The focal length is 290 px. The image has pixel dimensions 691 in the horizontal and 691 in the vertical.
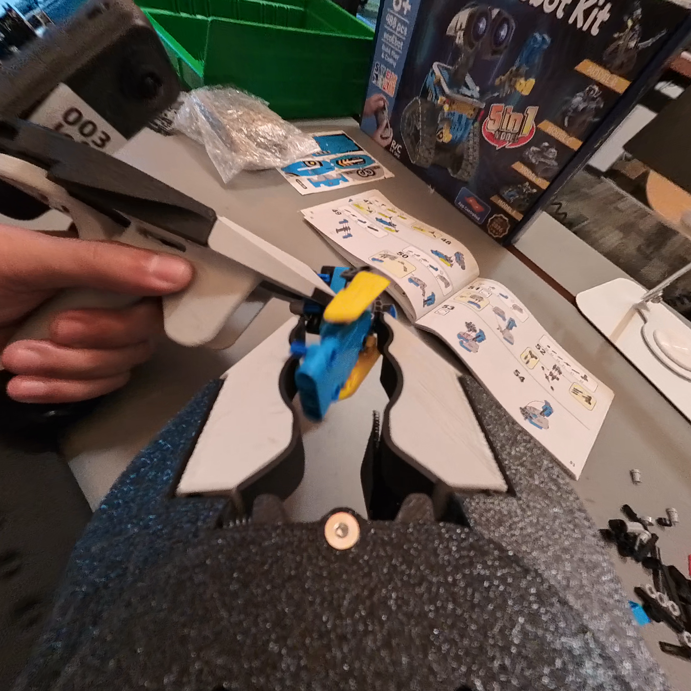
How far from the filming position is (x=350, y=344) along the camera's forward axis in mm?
118

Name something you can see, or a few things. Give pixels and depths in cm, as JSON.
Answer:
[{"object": "yellow plate", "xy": [356, 297], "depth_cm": 11.2}, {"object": "plastic bag", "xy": [243, 131], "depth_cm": 31.6}, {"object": "green bin", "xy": [280, 48], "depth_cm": 35.9}, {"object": "sticker sheet", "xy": [336, 164], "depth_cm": 41.0}, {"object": "open instruction booklet", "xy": [467, 317], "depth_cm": 28.7}, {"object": "kit box", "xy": [523, 93], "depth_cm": 30.4}]

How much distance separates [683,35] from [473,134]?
17.4cm

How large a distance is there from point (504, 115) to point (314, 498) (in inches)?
17.01

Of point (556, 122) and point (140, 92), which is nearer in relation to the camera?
point (140, 92)

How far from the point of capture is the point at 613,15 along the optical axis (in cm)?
23.7

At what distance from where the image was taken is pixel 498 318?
299 mm

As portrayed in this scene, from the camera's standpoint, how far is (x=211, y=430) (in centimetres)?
7.5

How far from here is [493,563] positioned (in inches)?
1.86

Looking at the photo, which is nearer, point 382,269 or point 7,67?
point 7,67

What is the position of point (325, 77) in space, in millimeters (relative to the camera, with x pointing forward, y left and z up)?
(425, 29, 392)

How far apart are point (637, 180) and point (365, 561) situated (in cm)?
435.3

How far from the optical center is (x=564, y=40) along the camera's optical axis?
26.4 cm

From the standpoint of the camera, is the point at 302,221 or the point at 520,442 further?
the point at 302,221

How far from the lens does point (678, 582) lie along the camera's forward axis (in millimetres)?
205

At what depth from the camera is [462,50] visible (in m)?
0.328

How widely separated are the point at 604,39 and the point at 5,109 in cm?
41.8

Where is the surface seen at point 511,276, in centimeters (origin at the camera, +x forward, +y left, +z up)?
(37.0, -21.2, 8.8)
